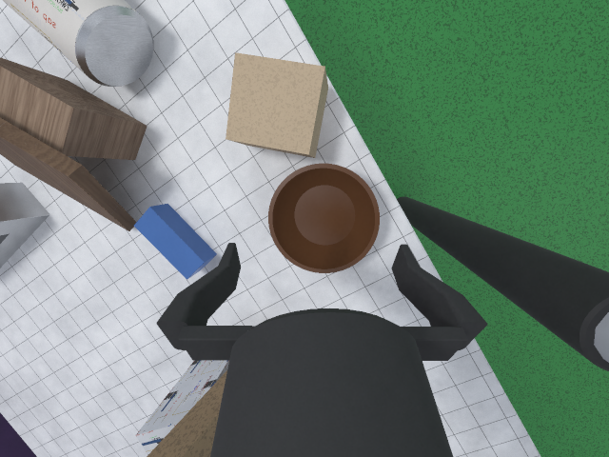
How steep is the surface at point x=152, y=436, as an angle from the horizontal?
1°
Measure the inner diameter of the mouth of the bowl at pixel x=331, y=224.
97 mm
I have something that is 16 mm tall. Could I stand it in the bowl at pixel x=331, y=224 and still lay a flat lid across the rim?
yes
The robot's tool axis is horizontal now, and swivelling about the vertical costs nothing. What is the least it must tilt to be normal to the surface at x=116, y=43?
0°
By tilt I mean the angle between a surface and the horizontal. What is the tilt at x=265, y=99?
0°
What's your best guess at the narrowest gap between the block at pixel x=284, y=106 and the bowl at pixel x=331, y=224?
7 mm
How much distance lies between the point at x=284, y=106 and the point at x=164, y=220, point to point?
175 mm
